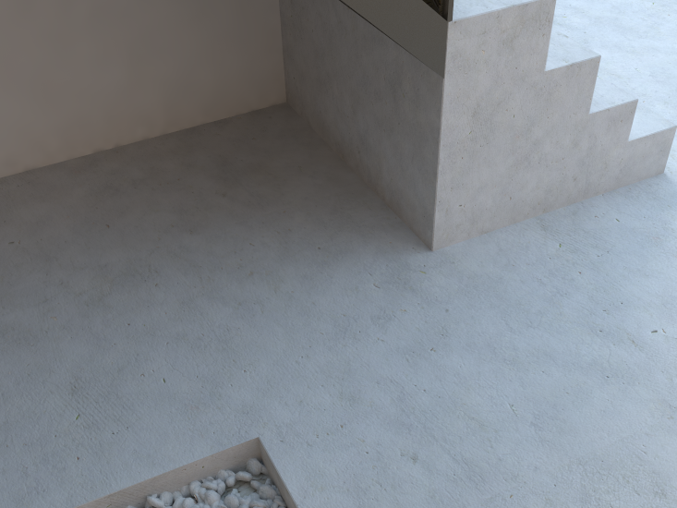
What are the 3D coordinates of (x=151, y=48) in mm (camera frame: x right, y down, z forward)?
(-680, -741, 3049)

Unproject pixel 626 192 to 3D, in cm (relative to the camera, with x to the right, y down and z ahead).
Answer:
(98, -20, 284)

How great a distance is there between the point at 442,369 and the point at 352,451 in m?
0.37

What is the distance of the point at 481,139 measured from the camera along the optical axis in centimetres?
244

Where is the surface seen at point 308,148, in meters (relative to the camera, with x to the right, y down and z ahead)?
(-0.11, -0.39, 3.13)

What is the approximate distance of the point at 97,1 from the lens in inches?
113

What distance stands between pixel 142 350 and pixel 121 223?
65 cm

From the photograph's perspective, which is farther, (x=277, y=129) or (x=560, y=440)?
(x=277, y=129)

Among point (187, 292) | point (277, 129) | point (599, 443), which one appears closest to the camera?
point (599, 443)

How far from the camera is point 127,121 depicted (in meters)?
3.15

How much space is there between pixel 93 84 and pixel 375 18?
137cm

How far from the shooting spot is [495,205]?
2626 millimetres

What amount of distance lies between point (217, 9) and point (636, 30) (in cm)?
195

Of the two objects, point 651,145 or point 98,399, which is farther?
point 651,145

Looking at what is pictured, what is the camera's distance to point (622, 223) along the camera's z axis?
8.87 feet

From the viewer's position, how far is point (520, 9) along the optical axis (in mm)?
2250

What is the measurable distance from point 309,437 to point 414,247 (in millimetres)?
840

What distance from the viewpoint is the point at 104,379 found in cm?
220

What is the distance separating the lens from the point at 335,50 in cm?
284

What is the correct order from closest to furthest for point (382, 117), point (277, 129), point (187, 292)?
point (187, 292) → point (382, 117) → point (277, 129)

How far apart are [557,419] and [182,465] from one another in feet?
3.11

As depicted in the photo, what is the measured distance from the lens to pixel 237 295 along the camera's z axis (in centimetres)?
247

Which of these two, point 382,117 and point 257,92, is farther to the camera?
point 257,92
